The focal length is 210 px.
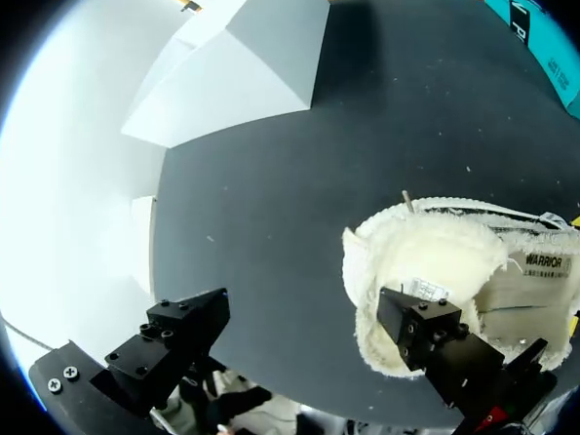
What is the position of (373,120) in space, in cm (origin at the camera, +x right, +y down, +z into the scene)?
(8.2, -9.7, 17.7)

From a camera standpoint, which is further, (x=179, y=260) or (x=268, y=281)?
(x=179, y=260)

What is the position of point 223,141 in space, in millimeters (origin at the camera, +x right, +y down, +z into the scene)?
(-104, -117, 294)

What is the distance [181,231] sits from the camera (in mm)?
336

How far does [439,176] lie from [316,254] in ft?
0.45

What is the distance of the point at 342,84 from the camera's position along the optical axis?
199 millimetres

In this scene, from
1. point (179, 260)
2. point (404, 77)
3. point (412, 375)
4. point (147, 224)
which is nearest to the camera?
point (412, 375)

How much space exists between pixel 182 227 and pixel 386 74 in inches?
15.10

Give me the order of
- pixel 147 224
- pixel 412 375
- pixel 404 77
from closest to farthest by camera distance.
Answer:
pixel 412 375, pixel 404 77, pixel 147 224

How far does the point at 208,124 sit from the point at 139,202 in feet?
2.85

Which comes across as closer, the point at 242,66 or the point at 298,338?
the point at 242,66

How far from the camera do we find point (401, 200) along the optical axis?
158 mm

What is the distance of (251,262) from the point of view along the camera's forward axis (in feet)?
0.78

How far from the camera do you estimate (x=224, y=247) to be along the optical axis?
26.7cm

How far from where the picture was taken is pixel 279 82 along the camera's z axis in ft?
0.57

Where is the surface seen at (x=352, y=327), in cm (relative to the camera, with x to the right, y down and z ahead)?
(5.7, 10.3, 16.7)

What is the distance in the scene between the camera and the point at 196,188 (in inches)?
12.60

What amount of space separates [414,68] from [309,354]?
337 mm

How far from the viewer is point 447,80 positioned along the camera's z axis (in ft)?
0.43

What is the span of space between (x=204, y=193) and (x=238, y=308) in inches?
7.08

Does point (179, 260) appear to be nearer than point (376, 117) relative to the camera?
No

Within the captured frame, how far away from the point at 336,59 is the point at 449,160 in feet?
0.62

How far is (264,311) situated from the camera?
222 millimetres
